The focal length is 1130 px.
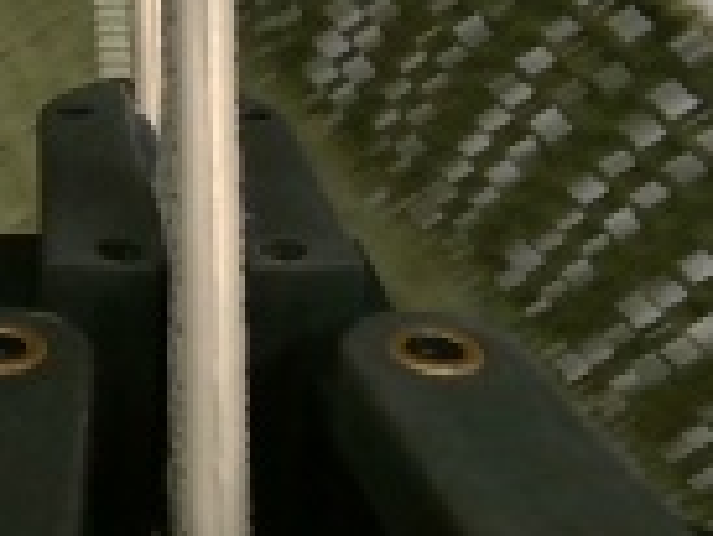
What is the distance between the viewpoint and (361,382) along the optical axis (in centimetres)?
7.7

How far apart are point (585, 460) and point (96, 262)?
0.036m

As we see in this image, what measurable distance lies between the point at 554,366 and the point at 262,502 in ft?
0.749

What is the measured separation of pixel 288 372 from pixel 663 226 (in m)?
0.181

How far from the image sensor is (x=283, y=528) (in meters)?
0.088

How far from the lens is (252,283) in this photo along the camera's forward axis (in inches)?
3.36

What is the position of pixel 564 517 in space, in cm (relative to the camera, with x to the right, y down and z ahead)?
(1.1, 1.3, 6.7)

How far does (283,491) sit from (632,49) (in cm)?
16.6

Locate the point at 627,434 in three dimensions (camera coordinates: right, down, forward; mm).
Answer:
(63, 40, 303)

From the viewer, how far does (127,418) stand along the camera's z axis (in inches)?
3.36

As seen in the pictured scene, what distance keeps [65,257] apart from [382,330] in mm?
24

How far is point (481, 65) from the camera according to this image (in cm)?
26.5

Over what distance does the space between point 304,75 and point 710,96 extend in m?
0.124

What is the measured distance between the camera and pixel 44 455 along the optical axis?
2.56 inches

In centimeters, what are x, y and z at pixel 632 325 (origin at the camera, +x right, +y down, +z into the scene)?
(6.0, 1.2, 27.9)

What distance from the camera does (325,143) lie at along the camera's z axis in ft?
1.057

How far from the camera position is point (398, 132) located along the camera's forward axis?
30.3 centimetres

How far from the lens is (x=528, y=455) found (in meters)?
0.072
